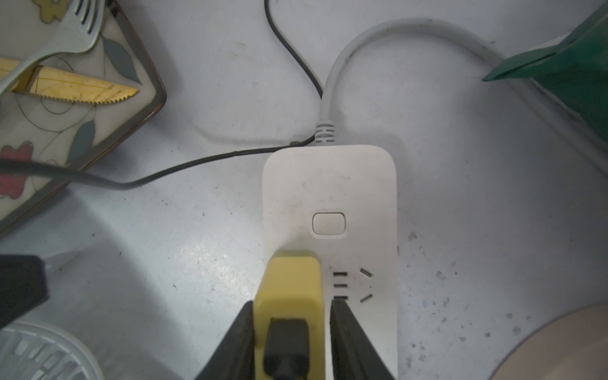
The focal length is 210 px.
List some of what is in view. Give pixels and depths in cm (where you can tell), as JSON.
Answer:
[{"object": "white power strip", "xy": [329, 184], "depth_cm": 11.9}, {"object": "yellow plug adapter", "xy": [289, 282], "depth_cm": 8.3}, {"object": "black cable", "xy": [197, 161]}]

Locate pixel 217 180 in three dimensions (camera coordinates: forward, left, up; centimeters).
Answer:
(14.7, 5.6, 0.6)

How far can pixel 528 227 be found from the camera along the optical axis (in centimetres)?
13.9

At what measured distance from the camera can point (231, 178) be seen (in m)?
0.146

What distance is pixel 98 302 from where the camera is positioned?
15.3 cm

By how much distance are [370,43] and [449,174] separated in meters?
0.096

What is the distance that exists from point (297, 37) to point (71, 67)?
0.473 ft

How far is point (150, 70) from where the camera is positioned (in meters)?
0.133

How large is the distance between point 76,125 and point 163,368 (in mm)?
165

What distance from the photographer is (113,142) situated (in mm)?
134

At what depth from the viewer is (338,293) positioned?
0.120 m

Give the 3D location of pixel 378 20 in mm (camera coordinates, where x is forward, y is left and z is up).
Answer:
(139, -52, 103)

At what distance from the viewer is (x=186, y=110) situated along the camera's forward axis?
0.479ft

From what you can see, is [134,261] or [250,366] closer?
[250,366]

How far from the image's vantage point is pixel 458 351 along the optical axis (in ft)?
0.472

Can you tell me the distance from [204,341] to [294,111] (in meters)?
0.163

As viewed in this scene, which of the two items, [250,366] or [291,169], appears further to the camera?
[291,169]

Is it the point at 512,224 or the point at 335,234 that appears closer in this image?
the point at 335,234
